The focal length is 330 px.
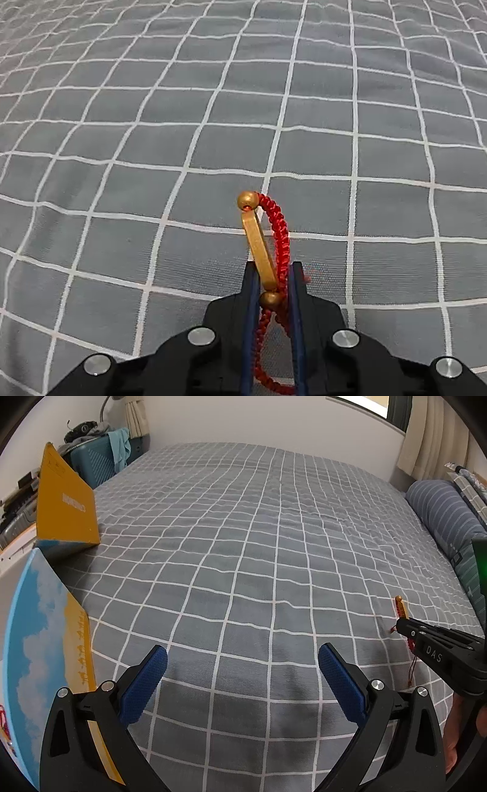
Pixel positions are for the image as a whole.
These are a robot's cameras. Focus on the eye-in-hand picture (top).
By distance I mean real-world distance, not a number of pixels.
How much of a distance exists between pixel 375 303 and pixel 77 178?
0.187 meters

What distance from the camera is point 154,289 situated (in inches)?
6.14

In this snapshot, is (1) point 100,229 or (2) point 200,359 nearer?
(2) point 200,359

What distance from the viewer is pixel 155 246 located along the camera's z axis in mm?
168

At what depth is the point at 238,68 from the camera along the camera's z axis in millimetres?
243

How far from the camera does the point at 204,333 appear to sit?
7.3 cm

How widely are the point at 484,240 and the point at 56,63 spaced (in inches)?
14.96

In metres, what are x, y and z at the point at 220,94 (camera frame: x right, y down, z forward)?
(-0.017, -0.073, 0.228)

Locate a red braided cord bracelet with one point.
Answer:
(271,240)

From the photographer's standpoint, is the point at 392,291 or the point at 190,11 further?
the point at 190,11

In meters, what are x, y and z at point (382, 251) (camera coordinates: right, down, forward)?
(0.070, 0.027, 0.158)

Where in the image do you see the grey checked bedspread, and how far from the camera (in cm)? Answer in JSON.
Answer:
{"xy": [322, 55], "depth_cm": 24.8}

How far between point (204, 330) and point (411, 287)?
0.117 metres

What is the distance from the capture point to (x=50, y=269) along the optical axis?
0.543ft

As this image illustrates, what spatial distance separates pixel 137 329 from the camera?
14.6 cm

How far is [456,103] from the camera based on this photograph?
216mm

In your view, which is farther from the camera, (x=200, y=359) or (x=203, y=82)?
(x=203, y=82)

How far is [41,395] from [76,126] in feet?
0.595

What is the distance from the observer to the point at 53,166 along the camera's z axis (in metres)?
0.203
